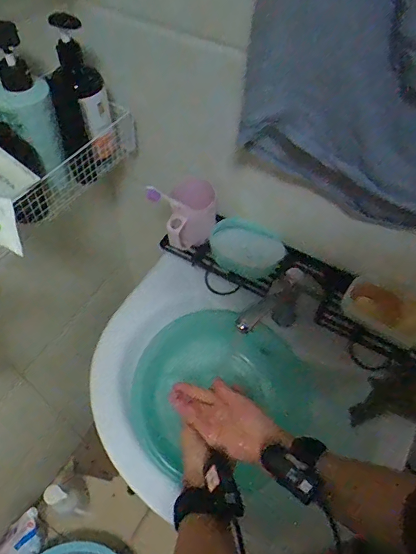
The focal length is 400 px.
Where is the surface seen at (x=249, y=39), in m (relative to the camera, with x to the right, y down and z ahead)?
(0.045, -0.259, 0.439)

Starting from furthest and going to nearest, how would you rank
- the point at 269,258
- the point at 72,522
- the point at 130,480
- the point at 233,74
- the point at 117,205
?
the point at 72,522
the point at 117,205
the point at 269,258
the point at 130,480
the point at 233,74

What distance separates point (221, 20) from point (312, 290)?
412 mm

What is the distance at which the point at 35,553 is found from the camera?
1.134m

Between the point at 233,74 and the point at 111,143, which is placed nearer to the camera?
the point at 233,74

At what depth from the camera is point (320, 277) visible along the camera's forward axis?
0.683m

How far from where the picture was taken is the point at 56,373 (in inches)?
41.59

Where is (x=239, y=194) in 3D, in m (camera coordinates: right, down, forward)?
(0.056, -0.146, 0.711)

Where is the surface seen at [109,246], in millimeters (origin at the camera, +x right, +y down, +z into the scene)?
(-235, -73, 959)

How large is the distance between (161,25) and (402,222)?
0.418 metres

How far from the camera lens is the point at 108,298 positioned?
102.8 centimetres

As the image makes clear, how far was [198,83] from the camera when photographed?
0.573 m

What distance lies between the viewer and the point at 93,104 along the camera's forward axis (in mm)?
581

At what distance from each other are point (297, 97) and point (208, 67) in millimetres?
172

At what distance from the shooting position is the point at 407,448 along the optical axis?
730mm

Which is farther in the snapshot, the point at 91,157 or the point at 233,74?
the point at 91,157

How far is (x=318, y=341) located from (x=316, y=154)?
0.349 m

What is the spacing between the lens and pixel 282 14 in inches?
14.49

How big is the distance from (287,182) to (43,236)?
59.1 cm

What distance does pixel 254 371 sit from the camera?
763 millimetres

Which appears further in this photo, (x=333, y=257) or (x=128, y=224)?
(x=128, y=224)

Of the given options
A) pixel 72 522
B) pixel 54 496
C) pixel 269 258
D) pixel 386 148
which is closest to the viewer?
pixel 386 148

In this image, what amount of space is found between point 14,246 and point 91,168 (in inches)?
9.36
